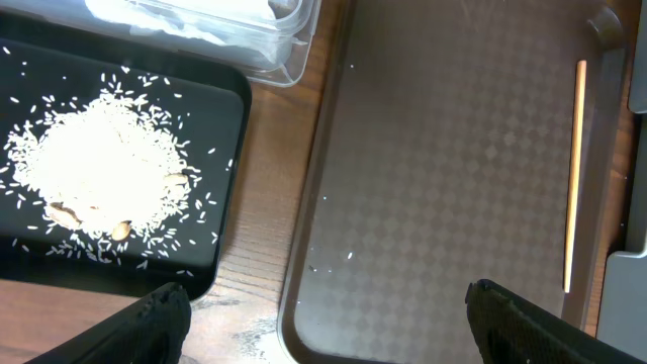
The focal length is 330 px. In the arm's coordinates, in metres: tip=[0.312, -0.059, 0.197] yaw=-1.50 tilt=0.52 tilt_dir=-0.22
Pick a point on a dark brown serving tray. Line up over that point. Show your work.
Dark brown serving tray: at (432, 213)
Where the gripper would land: (286, 228)
Gap right in the picture ~ 0.139 m
Gap up in the picture ~ 0.014 m
Picture right, in the arm's axes = (cos(yaw), sin(yaw)) = (cos(-1.50), sin(-1.50)) = (0.071, -0.997)
Picture up, in the arm's axes = (-sin(yaw), cos(yaw)) = (0.997, 0.071)
Move = gap right * picture right + gap up * picture up = 0.139 * (0.071, -0.997) + 0.014 * (0.997, 0.071) = (0.024, -0.138) m
Goal = tip + move = (0.312, -0.059) + (0.024, -0.138) = (0.336, -0.197) m
Length of the move = sqrt(0.024**2 + (-0.138)**2) = 0.140 m
Already lined up (within 0.02 m)? 0.140 >= 0.02, so no
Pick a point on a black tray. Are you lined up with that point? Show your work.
Black tray: at (68, 55)
Where the gripper would land: (286, 228)
Gap right in the picture ~ -0.184 m
Gap up in the picture ~ 0.144 m
Picture right, in the arm's axes = (cos(yaw), sin(yaw)) = (cos(-1.50), sin(-1.50)) = (0.071, -0.997)
Picture up, in the arm's axes = (-sin(yaw), cos(yaw)) = (0.997, 0.071)
Move = gap right * picture right + gap up * picture up = -0.184 * (0.071, -0.997) + 0.144 * (0.997, 0.071) = (0.131, 0.194) m
Goal = tip + move = (0.312, -0.059) + (0.131, 0.194) = (0.443, 0.135) m
Length of the move = sqrt(0.131**2 + 0.194**2) = 0.234 m
Lined up (within 0.02 m)? 0.234 >= 0.02, so no
